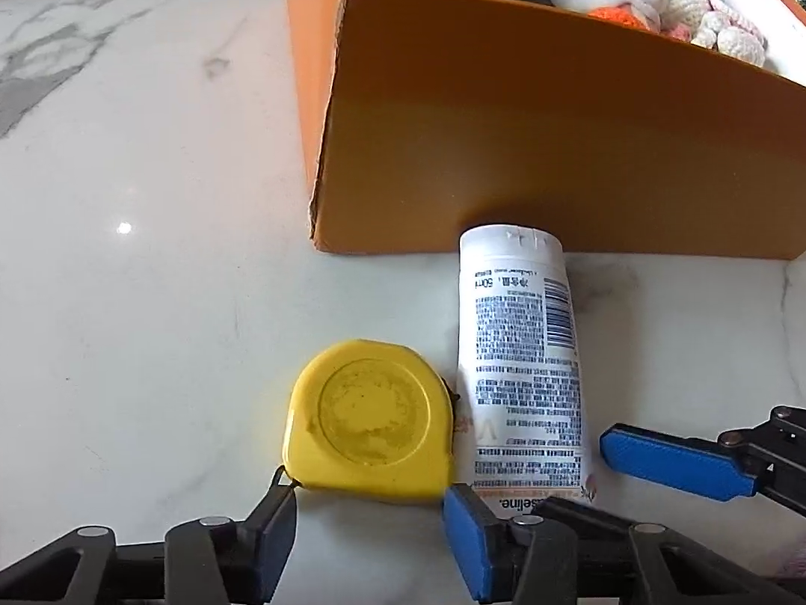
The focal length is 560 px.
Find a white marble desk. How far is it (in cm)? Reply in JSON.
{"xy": [20, 224], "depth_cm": 20.5}
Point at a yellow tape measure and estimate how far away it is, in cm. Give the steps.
Position in the image: (368, 422)
Edge pixels: (287, 407), (452, 431)
Apparent size = √((452 − 287)² + (431 − 407)²) = 167 px
True size ≈ 5.2 cm
Distance = focal length × true size ÷ apparent size = 560 × 5.2 ÷ 167 = 17.4 cm
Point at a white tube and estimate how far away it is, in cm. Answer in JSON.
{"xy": [525, 366], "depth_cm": 18.3}
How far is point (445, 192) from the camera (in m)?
0.187
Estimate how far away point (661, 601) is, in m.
0.068
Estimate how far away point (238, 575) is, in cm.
9.6
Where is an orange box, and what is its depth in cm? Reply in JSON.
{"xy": [581, 142], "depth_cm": 16.8}
